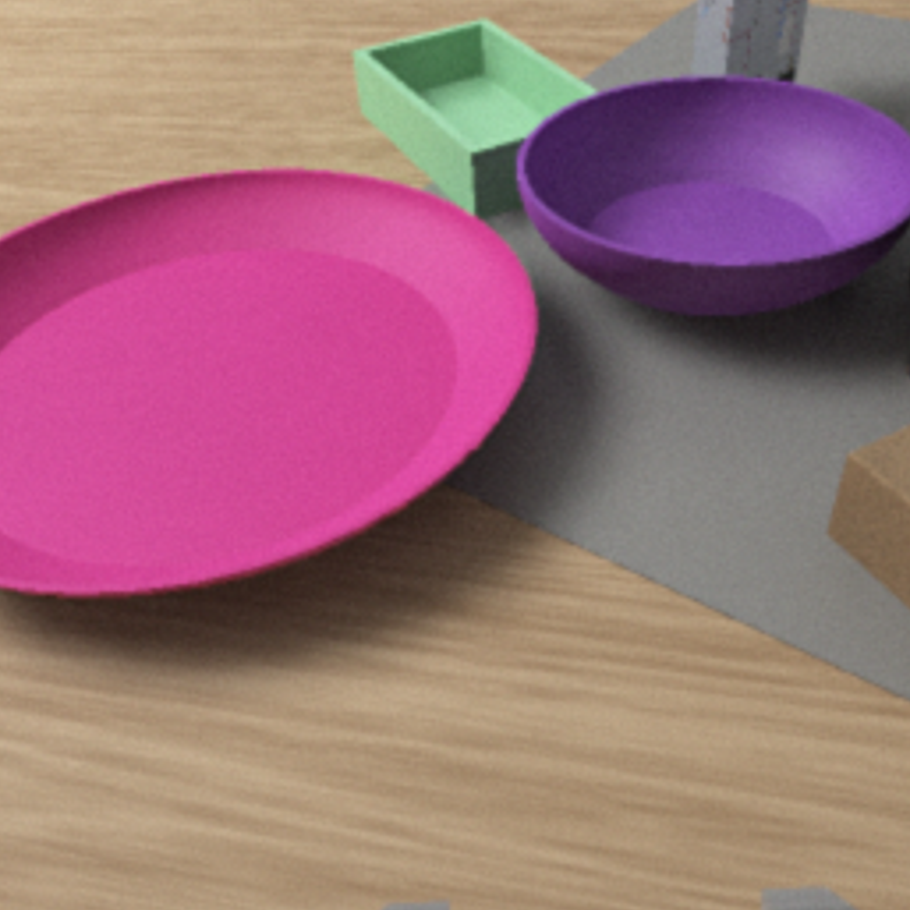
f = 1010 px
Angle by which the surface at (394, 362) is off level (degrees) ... 0
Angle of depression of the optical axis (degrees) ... 42
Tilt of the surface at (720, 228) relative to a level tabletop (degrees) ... 0
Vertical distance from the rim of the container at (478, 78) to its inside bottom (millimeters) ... 24
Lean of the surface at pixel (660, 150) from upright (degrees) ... 43
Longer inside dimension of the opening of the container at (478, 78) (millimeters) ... 112
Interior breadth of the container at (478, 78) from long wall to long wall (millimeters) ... 59
